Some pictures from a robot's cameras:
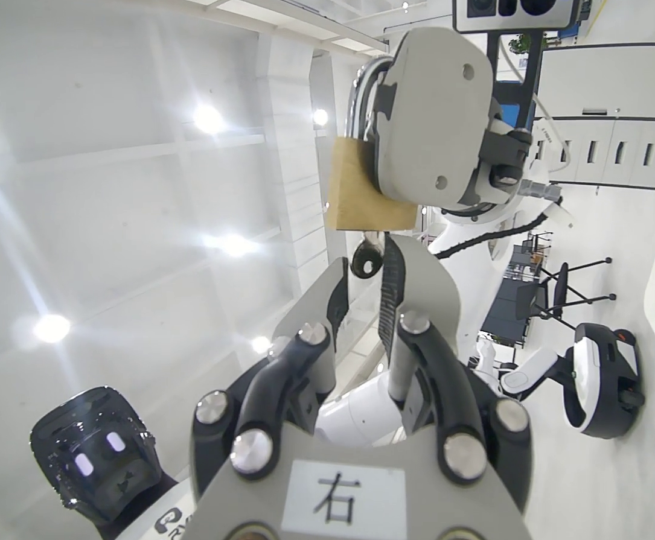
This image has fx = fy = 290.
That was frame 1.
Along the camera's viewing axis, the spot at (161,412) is 3.45 m out.
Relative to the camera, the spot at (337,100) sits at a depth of 4.51 m.
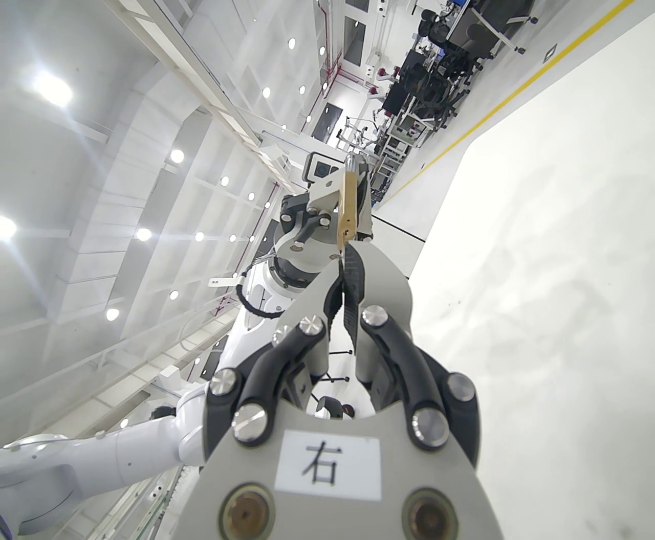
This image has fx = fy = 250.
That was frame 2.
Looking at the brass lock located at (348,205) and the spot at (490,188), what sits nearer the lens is the brass lock located at (348,205).
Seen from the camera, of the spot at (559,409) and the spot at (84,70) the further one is the spot at (84,70).
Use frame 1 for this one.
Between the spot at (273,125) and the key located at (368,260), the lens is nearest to the key located at (368,260).
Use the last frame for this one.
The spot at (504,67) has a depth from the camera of 2.52 m.
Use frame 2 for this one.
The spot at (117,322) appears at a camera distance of 3.77 m.
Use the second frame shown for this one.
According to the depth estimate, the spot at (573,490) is 0.13 m from the camera.
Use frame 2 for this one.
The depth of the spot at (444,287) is 0.40 m.
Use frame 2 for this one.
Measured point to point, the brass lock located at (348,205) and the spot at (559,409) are 0.21 m apart.
